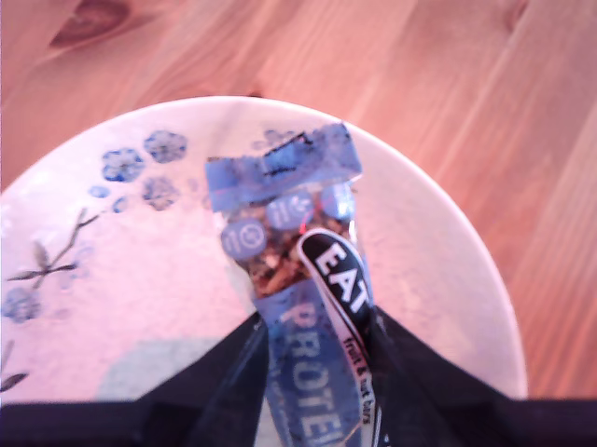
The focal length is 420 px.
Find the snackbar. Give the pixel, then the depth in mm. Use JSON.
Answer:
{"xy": [303, 307], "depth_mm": 117}

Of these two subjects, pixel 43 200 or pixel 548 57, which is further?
pixel 548 57

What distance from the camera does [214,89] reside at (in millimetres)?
191

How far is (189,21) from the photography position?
197 millimetres

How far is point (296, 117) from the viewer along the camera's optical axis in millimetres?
149

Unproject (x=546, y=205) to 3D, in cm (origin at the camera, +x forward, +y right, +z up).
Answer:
(18.0, 10.2, 1.0)

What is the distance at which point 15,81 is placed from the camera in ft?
0.633

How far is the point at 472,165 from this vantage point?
0.601 ft

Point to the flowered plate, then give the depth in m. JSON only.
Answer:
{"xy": [448, 242], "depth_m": 0.144}

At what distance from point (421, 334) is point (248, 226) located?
3.20 inches

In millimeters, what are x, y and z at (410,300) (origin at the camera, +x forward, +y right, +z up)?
(159, 40, -27)

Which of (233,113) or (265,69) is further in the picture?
(265,69)

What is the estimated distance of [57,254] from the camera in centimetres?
16.0

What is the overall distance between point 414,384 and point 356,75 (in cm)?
14.5

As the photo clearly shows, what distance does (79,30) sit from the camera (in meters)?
0.197

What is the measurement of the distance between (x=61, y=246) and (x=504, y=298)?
158 mm

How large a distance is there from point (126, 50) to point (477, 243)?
0.567 ft

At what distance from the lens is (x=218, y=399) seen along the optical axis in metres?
0.083

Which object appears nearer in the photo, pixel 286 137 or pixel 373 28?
pixel 286 137
